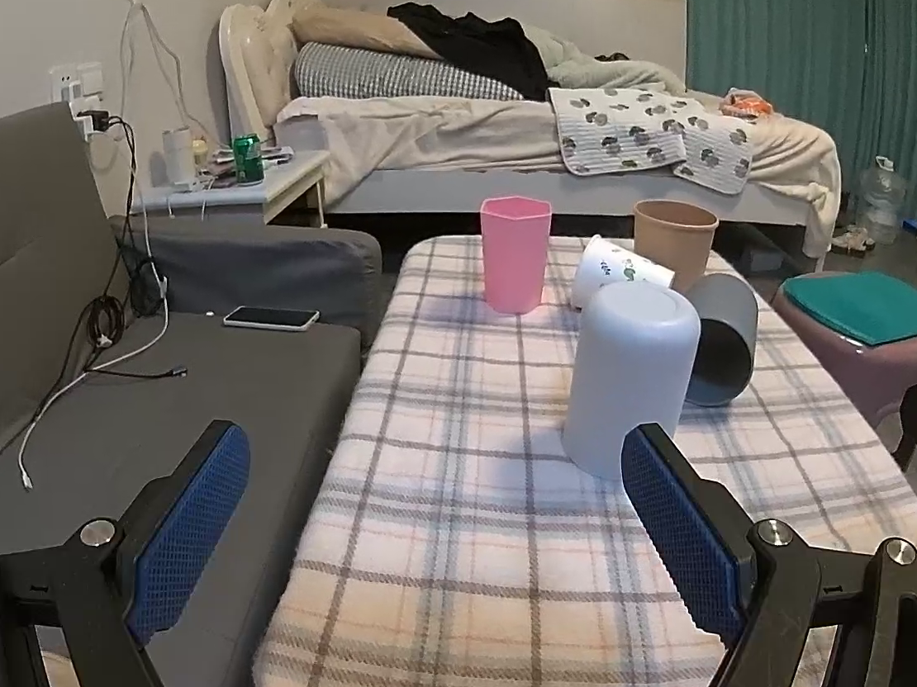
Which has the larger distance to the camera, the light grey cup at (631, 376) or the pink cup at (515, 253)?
the pink cup
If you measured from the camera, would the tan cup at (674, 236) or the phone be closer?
the tan cup
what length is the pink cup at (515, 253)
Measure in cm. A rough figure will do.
approx. 11cm
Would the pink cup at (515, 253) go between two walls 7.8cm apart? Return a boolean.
true
